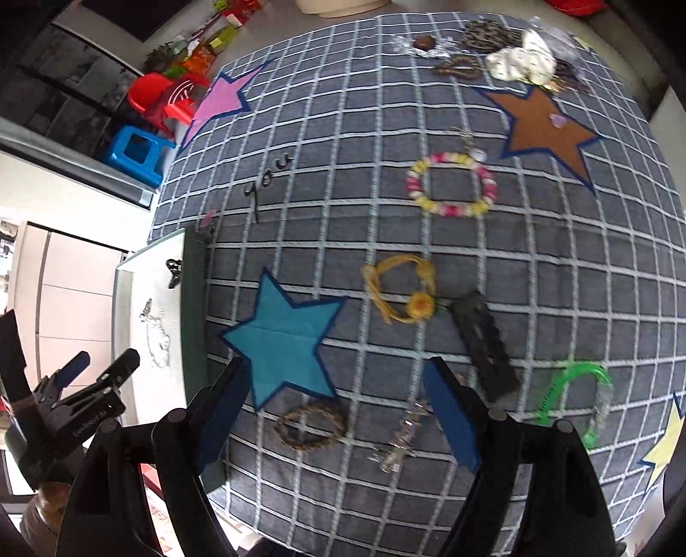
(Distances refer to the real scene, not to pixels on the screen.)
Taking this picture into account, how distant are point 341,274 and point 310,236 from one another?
0.05 m

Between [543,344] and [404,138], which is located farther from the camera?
[404,138]

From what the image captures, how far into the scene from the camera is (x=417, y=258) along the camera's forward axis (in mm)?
188

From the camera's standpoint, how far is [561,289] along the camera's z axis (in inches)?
5.67

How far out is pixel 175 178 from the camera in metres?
0.33

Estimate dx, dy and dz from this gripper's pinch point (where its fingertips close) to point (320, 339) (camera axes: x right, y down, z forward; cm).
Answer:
(-1.4, 0.1, 7.8)

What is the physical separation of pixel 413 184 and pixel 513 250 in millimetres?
94

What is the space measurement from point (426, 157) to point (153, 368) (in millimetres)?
392

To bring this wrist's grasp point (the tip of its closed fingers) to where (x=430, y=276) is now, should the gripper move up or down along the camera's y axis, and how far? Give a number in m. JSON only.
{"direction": "up", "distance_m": 0.048}

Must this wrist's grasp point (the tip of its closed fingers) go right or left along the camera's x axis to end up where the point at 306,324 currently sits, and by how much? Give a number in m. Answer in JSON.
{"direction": "left", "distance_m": 0.025}

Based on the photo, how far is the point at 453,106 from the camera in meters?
0.19

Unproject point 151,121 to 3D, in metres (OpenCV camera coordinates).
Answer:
(-1.215, -1.125, 1.132)

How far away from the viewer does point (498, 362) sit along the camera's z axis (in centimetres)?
15.5

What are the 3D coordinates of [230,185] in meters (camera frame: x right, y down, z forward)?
(-0.123, -0.125, 0.273)

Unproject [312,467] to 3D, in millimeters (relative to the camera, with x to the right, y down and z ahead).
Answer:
(-20, 152, 192)

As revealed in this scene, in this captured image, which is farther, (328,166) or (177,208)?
(177,208)

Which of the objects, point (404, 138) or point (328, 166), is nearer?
point (404, 138)

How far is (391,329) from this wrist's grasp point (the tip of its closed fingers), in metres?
0.07

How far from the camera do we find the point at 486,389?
155 millimetres

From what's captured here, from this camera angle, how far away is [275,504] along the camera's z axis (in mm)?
198

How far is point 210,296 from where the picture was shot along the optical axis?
0.26m

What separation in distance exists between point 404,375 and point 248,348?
0.461ft

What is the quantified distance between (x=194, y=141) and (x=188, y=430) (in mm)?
429

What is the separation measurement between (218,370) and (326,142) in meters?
0.25

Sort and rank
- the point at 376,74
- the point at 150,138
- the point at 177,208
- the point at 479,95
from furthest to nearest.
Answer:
1. the point at 150,138
2. the point at 177,208
3. the point at 376,74
4. the point at 479,95

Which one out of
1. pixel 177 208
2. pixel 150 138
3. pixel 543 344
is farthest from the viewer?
pixel 150 138

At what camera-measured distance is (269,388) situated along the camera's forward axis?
0.22 meters
